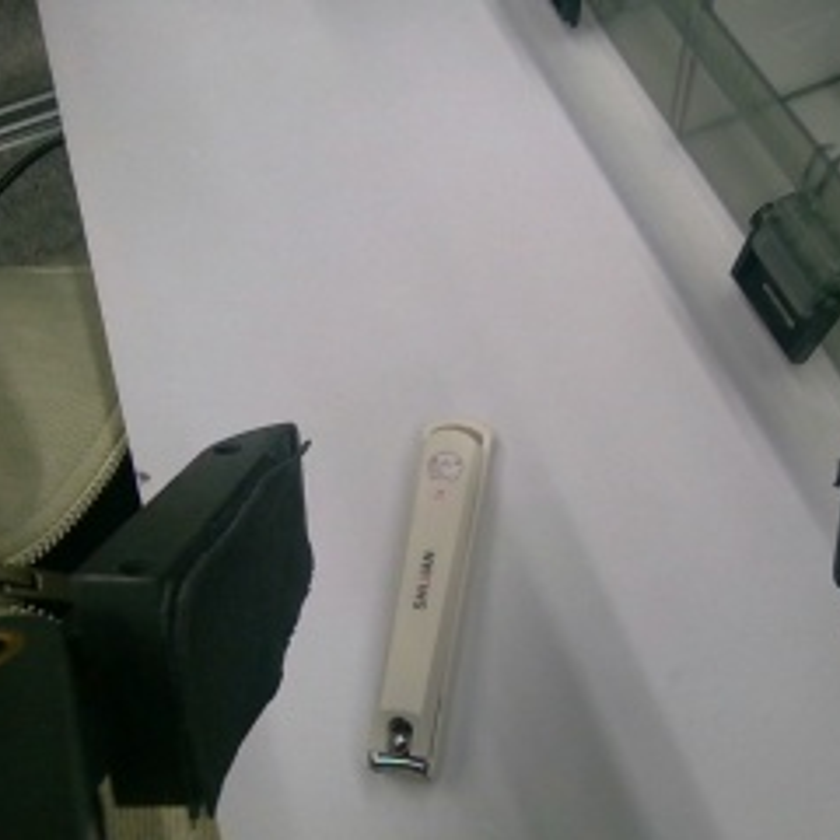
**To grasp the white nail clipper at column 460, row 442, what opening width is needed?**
0.4 inches

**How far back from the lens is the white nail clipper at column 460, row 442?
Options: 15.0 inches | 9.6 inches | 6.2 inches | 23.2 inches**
6.2 inches

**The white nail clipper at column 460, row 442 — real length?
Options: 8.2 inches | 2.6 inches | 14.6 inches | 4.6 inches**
2.6 inches

